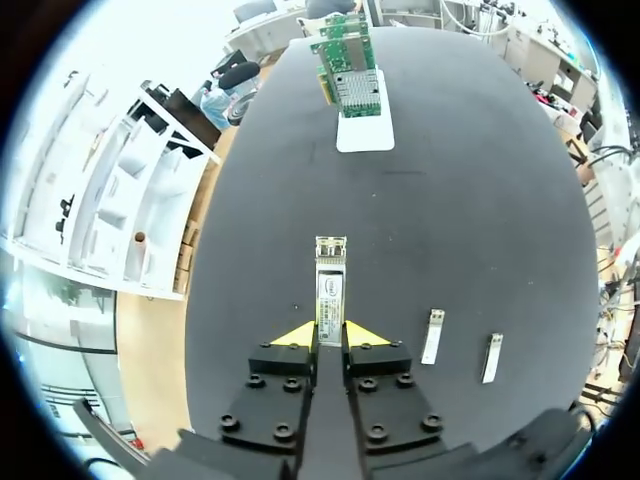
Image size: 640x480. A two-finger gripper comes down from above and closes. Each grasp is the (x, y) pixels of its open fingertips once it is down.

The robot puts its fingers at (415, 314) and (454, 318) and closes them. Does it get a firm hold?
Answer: Yes

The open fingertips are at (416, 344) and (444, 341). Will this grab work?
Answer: Yes

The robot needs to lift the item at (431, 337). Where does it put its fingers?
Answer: [[415, 335], [447, 337]]

